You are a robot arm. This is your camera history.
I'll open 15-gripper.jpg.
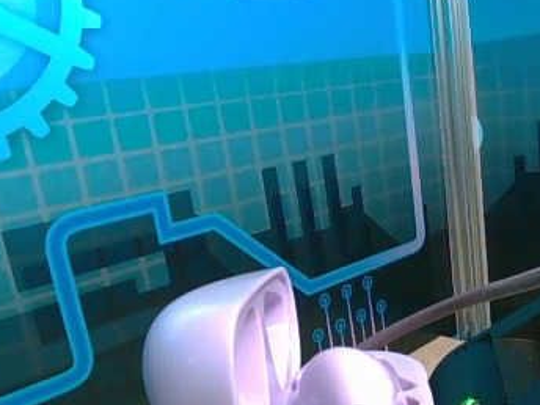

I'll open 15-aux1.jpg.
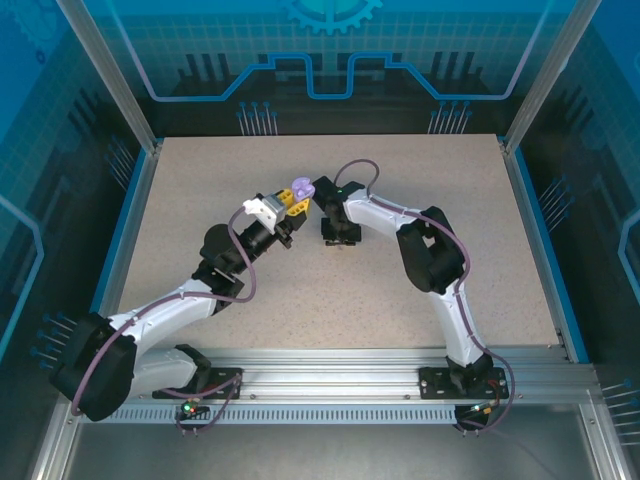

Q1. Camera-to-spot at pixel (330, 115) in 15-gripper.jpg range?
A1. Roughly 29 inches.

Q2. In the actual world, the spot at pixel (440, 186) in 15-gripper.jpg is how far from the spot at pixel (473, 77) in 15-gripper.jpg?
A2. Roughly 6 inches.

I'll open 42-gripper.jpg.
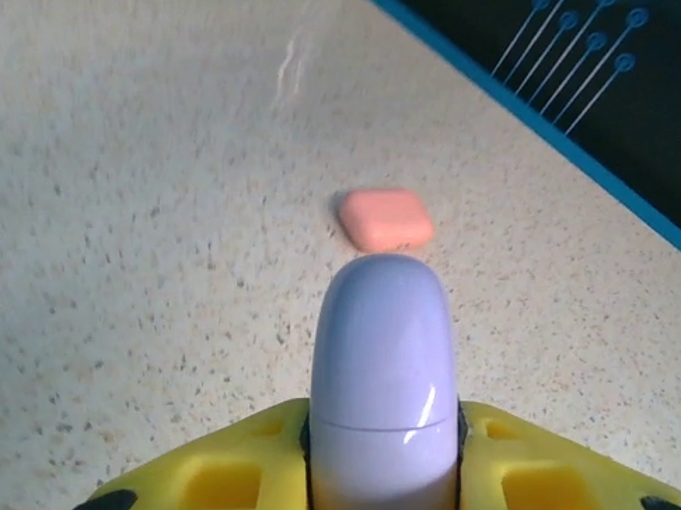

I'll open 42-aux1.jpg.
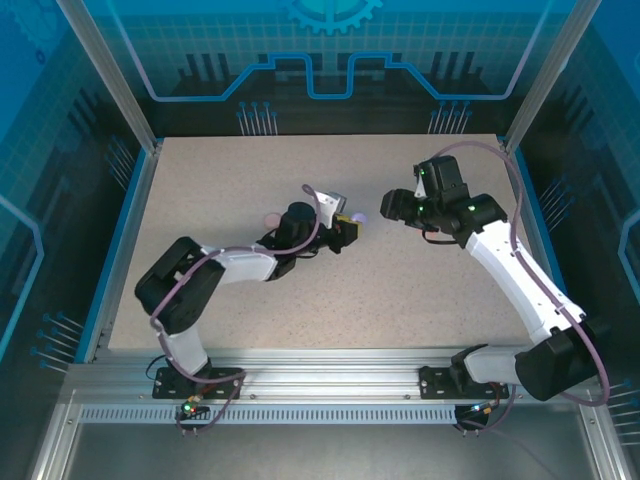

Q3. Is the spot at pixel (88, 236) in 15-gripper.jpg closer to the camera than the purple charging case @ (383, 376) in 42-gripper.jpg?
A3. No.

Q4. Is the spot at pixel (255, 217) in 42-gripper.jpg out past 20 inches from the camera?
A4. No.

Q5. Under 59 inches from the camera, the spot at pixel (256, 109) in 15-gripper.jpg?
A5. Yes.

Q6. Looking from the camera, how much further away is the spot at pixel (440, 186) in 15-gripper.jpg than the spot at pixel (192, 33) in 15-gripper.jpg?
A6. Roughly 9 inches.

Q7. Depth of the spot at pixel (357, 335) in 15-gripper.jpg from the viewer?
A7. Roughly 30 inches.

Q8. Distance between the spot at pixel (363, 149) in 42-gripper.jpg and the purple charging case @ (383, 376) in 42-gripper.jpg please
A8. Roughly 14 inches.

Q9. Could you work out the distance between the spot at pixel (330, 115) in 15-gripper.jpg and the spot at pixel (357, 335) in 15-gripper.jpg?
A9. Roughly 11 inches.

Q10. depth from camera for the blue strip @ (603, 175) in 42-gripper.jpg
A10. Roughly 22 inches.

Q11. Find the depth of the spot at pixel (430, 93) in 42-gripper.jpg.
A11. Roughly 20 inches.

